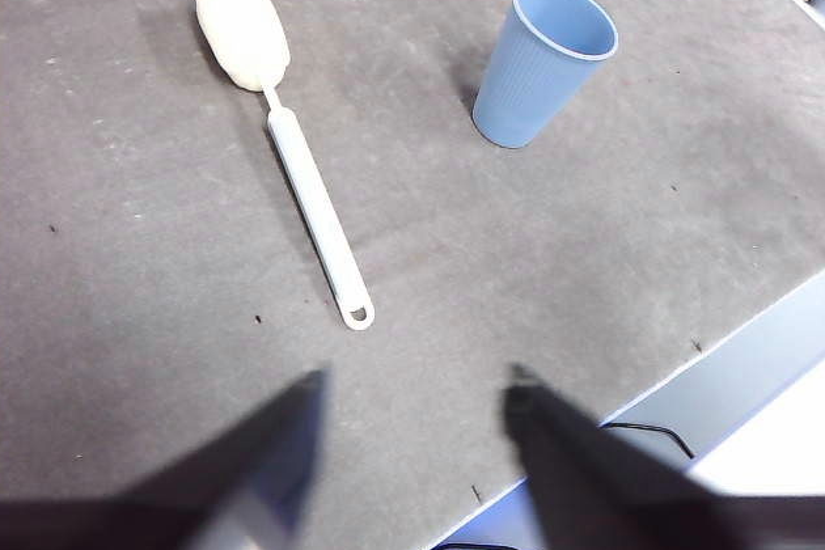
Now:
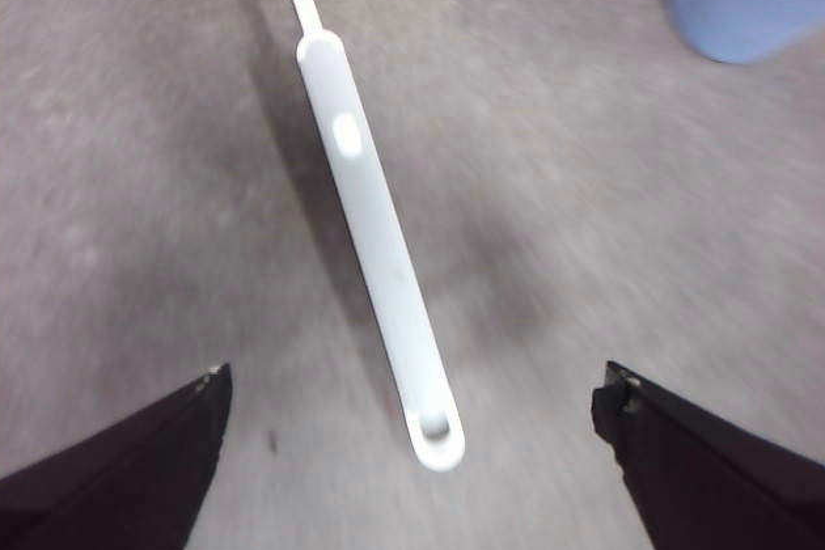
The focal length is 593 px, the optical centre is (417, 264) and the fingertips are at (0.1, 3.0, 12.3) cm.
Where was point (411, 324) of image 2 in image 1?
[341, 255]
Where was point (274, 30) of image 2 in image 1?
[248, 112]
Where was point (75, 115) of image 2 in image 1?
[127, 144]
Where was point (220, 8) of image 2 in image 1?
[216, 99]
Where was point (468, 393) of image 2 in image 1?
[375, 297]
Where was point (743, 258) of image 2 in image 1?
[522, 238]
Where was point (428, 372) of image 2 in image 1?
[353, 280]
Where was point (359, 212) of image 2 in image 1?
[308, 197]
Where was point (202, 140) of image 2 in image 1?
[207, 163]
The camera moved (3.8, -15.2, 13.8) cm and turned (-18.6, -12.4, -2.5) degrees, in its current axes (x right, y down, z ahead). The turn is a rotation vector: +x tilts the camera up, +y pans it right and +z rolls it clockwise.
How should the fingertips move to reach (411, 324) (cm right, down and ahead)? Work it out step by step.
In image 1: (341, 255)
Lens distortion: small
Without the rotation = (341, 255) rotated by (18.6, 12.4, 2.5) degrees = (475, 53)
Disparity in y = 53 − 324 = -271 px
Pixels from centre = 53 − 264 = -211 px
Depth = (focal length × move down − pixels from centre × move ahead) / disparity = (593 × (-15.2) − (-211) × 13.8) / (-271) = (-9013.6 − (-2911.8)) / (-271) = -6101.8 / (-271) = 22.5 cm
Right of the camera = (x − centre x) × depth / focal length = (411 − 417) × 22.5 / 593 = -0.2 cm
Down from the camera = (y − centre y) × depth / focal length = (324 − 264) × 22.5 / 593 = 2.3 cm
From the fingertips = (right, down, depth) − fingertips = (-0.2, 2.3, 22.5) − (0.1, 3.0, 12.3) = (-0.3, -0.7, 10.2) cm
Between the fingers? no
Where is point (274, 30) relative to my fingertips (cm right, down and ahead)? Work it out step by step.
In image 1: (248, 112)
Lens distortion: small
Without the rotation = (248, 112) rotated by (18.6, 12.4, 2.5) degrees = (379, -116)
Disparity in y = -116 − 30 = -146 px
Pixels from centre = -116 − 264 = -380 px
Depth = (focal length × move down − pixels from centre × move ahead) / disparity = (593 × (-15.2) − (-380) × 13.8) / (-146) = (-9013.6 − (-5244)) / (-146) = -3769.6 / (-146) = 25.8 cm
Right of the camera = (x − centre x) × depth / focal length = (274 − 417) × 25.8 / 593 = -6.2 cm
Down from the camera = (y − centre y) × depth / focal length = (30 − 264) × 25.8 / 593 = -10.2 cm
From the fingertips = (right, down, depth) − fingertips = (-6.2, -10.2, 25.8) − (0.1, 3.0, 12.3) = (-6.3, -13.2, 13.5) cm
Between the fingers? no
